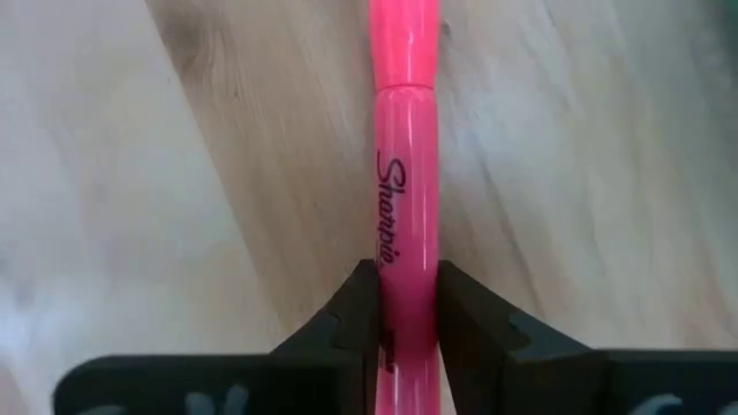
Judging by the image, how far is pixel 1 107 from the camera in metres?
0.112

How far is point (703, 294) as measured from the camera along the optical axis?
112 mm

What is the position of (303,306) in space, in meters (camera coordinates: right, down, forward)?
(-0.020, 0.030, 0.115)

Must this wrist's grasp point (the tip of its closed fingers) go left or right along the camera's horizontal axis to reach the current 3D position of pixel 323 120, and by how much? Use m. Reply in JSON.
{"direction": "left", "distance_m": 0.024}

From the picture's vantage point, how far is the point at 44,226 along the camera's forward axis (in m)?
0.115

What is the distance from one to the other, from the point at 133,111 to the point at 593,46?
13.8cm

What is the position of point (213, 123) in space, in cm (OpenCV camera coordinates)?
(-4.7, -2.6, 11.2)

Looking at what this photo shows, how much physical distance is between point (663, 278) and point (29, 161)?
196 millimetres

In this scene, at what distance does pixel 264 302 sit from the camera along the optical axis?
0.115m

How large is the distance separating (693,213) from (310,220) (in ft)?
0.376

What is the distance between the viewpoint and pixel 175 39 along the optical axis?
0.361 feet

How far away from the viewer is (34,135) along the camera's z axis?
11.3cm

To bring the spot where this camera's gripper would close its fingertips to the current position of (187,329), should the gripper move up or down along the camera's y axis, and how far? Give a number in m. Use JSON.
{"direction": "down", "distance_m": 0.019}

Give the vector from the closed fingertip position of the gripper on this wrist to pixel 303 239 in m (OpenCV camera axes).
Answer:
(-0.031, -0.010, 0.004)

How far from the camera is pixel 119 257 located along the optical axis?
115 mm

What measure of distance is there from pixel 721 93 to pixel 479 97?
0.070m

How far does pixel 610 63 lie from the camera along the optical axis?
0.355 feet

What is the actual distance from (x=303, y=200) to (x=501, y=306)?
0.208 feet

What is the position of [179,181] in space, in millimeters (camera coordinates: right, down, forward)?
(-58, -9, 113)

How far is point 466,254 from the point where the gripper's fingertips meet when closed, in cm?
1.9

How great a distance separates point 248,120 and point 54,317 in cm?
8.8

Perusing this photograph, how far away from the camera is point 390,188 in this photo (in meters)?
0.091
